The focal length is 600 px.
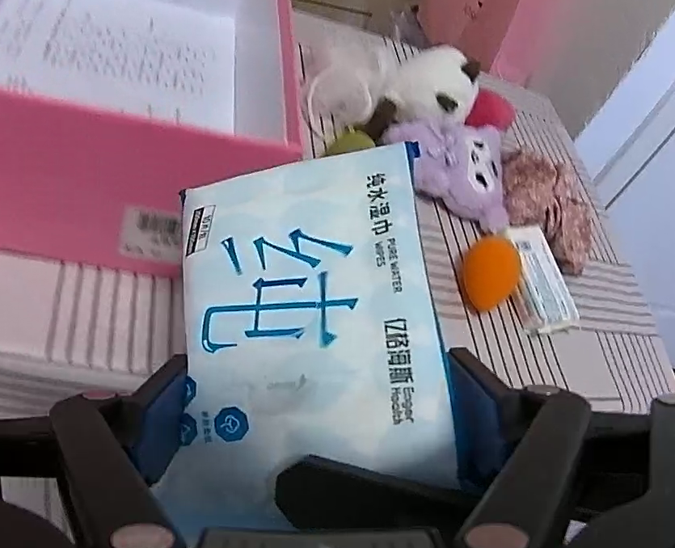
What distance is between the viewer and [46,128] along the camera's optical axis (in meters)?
0.225

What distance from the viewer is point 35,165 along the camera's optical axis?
240 millimetres

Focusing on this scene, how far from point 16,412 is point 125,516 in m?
0.260

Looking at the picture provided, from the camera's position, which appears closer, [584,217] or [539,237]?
[539,237]

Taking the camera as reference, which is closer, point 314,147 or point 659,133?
point 314,147

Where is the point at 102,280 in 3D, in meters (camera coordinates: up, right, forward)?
(-0.004, -0.125, 0.305)

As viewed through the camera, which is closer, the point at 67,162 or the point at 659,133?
the point at 67,162

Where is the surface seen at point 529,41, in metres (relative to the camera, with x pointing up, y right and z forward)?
(0.371, 0.314, 0.894)

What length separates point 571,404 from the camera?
0.103 metres

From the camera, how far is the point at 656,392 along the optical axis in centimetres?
43.4

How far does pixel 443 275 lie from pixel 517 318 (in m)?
0.065

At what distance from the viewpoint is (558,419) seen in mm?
96

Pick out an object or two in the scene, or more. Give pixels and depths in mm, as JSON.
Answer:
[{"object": "striped table", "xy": [26, 308], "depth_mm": 275}, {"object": "white plush", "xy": [430, 90], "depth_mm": 457}, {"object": "pink paper bag", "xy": [495, 1], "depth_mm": 922}, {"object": "small tissue packet", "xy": [547, 288], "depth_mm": 413}, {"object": "purple plush", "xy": [462, 162], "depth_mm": 442}, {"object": "floral scrunchie", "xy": [547, 207], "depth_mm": 450}]

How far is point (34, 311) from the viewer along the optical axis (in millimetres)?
277

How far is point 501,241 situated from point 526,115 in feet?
0.907

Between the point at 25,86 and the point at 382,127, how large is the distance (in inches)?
10.56

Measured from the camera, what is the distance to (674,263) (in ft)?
3.583

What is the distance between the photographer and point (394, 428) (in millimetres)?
129
